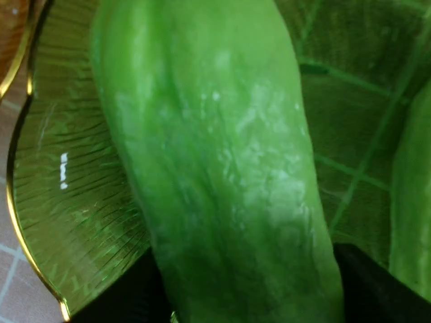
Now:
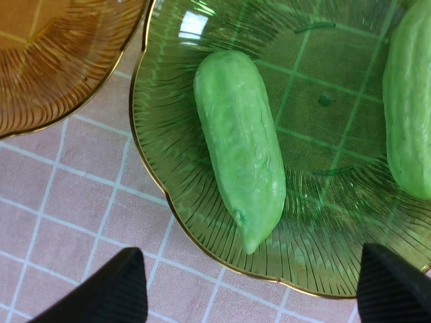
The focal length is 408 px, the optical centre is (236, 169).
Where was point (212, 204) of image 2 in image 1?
hidden
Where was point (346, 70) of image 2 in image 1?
[342, 137]
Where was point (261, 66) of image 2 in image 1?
hidden
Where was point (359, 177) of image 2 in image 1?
hidden
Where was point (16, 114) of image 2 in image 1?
out of view
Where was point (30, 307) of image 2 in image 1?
out of view
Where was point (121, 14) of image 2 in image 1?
[18, 27]
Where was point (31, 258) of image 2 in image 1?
out of view
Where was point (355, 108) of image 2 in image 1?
[347, 193]
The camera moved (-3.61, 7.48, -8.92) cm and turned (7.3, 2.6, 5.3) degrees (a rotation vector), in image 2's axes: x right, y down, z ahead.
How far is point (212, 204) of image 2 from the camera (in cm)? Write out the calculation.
Same point in image 1: hidden, so can't triangulate
Depth ~ 28.1 cm
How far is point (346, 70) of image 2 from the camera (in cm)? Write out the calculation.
Same point in image 1: (342, 137)
Lens distortion: small
Without the rotation = (342, 137) rotated by (-7.3, -2.6, -5.3) degrees = (321, 180)
Shift in y = 180 - 70 = 110 px
Pixels from centre = 180 - 169 = 11 px
Depth = (focal length * move down - pixels from centre * move ahead) / shift = (408 * 7.48 - 11 * (-8.92)) / 110 = (3051.84 - (-98.12)) / 110 = 3149.96 / 110 = 28.6 cm
